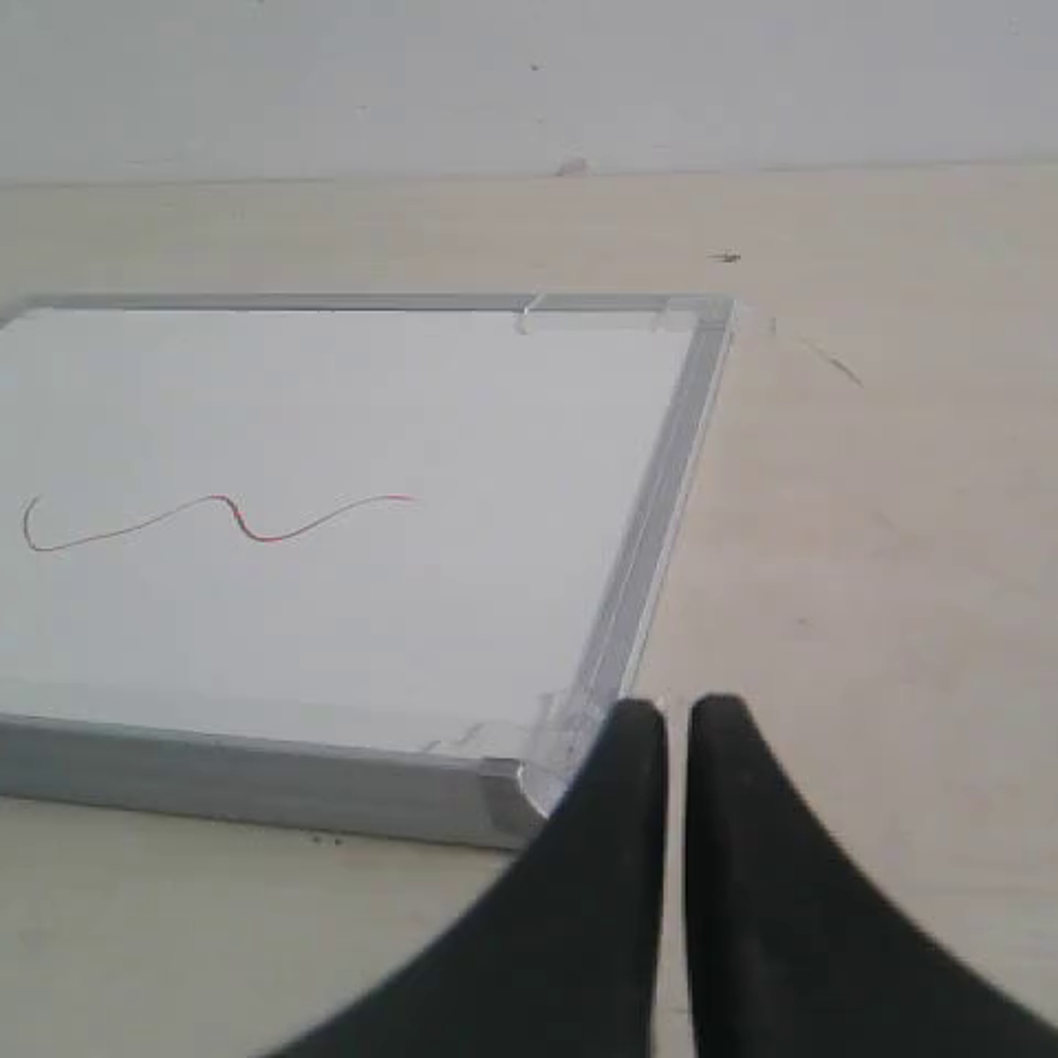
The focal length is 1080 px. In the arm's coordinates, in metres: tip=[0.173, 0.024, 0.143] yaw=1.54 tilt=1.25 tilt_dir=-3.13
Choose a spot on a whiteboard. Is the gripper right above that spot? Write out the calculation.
Whiteboard: pixel (327, 530)
Spot straight below the gripper: below the image
Error right in the image: about -0.156 m
Error up in the image: about 0.244 m
Image right, in the arm's axes = (cos(yaw), sin(yaw)) = (cos(1.54), sin(1.54)) = (0.031, 1.000)
Image up, in the arm's axes = (-sin(yaw), cos(yaw)) = (-1.000, 0.031)
Move = error right * image right + error up * image up = -0.156 * (0.031, 1.000) + 0.244 * (-1.000, 0.031) = (-0.249, -0.148) m
New position = tip + move = (0.173, 0.024) + (-0.249, -0.148) = (-0.076, -0.124) m
Distance to move = sqrt((-0.249)^2 + (-0.148)^2) = 0.290 m
Lined up (within 0.02 m)? 0.290 >= 0.02, so no
